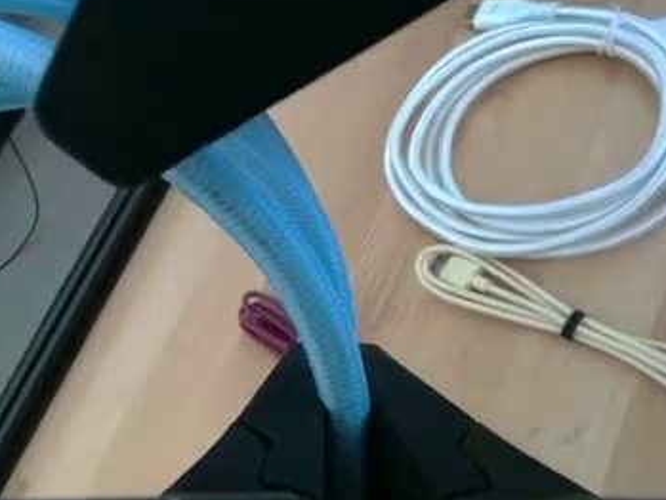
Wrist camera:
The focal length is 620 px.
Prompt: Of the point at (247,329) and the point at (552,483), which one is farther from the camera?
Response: The more distant is the point at (247,329).

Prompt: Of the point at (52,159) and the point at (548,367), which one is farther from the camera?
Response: The more distant is the point at (52,159).

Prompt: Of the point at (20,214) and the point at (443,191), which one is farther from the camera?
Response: The more distant is the point at (20,214).

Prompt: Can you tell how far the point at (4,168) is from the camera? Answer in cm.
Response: It's roughly 221.4 cm from the lens.

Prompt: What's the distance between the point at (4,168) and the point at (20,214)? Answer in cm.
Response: Estimated: 30.0 cm.

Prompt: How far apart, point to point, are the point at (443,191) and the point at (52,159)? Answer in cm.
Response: It comes to 209.4 cm.

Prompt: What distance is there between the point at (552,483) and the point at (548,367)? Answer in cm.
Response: Roughly 21.8 cm.

